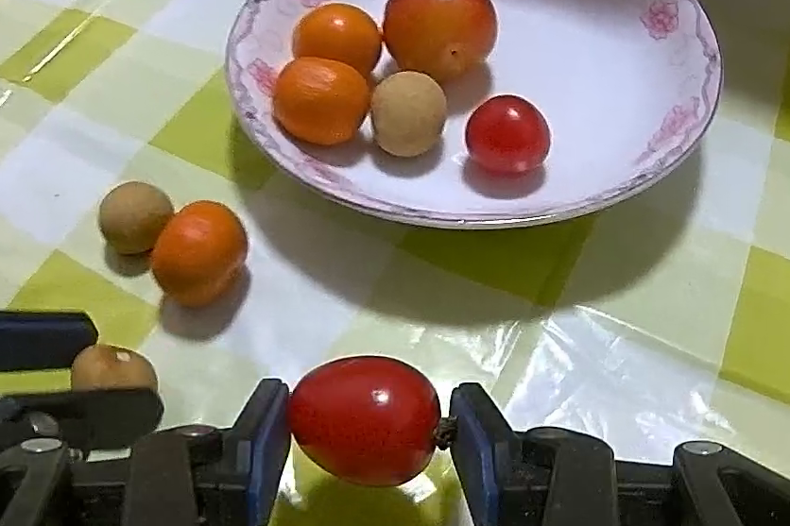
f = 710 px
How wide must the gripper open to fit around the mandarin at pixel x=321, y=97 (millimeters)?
33 millimetres or so.
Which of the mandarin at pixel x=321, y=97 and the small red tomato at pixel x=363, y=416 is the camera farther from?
The farther one is the mandarin.
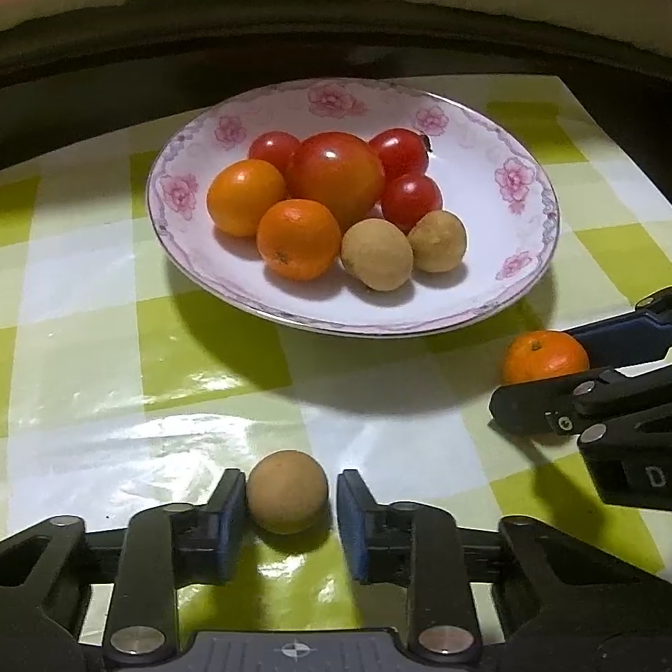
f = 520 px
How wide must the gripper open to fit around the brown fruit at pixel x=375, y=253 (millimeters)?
30 millimetres or so.
